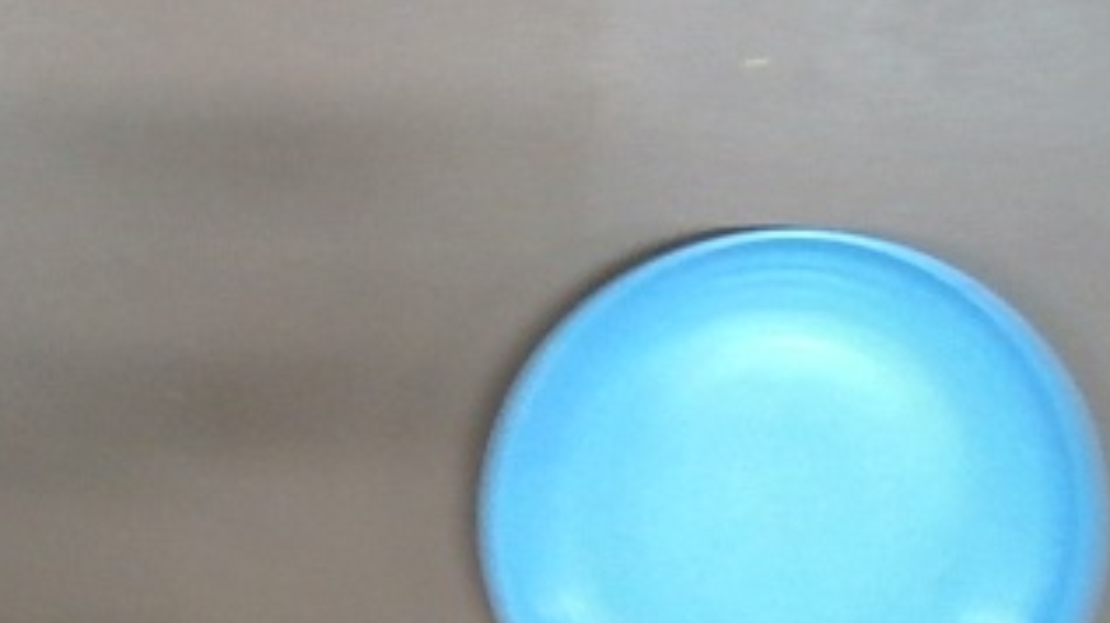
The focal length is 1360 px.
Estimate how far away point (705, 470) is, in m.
0.46
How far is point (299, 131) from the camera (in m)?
0.46
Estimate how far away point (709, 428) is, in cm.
45.5
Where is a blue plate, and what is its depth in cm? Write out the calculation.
Pixel: (796, 470)
Edge pixels: (481, 518), (1104, 518)
Apparent size = 1104 − 481 = 623 px
Physical size ≈ 20.1 cm
Distance from the camera = focal length × physical size / apparent size = 1360 × 20.1 / 623 = 43.9 cm
